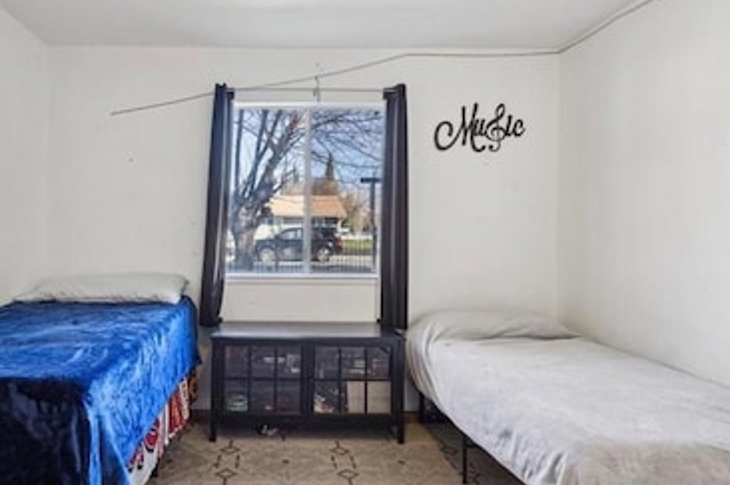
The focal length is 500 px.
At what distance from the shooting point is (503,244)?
373 cm

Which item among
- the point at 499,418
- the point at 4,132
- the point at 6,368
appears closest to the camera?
the point at 6,368

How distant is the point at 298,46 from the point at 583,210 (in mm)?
2130

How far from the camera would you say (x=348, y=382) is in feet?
10.1

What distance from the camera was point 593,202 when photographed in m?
3.43

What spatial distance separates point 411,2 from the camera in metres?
2.82

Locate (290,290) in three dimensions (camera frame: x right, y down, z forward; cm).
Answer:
(-55, 33, 344)

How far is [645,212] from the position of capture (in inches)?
118

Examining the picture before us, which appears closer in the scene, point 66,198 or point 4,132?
point 4,132

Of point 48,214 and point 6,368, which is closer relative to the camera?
point 6,368

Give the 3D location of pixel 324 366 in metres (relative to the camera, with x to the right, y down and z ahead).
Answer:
(-0.28, 0.74, 3.03)

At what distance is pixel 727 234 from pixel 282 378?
7.33 ft

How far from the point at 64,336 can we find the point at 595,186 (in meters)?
3.09

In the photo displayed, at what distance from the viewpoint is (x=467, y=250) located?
12.1 ft

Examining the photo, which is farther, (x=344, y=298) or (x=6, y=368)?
(x=344, y=298)

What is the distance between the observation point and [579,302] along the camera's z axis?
3546 mm

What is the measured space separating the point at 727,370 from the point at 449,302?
1490 mm

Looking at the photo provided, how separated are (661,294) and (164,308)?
2604 mm

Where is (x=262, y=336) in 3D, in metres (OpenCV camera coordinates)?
(-0.63, 0.56, 2.91)

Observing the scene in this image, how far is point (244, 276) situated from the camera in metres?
3.38

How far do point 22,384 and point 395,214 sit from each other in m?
2.53

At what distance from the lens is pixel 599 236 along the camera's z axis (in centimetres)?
336

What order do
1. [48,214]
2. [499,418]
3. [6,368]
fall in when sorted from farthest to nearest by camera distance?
[48,214] → [499,418] → [6,368]
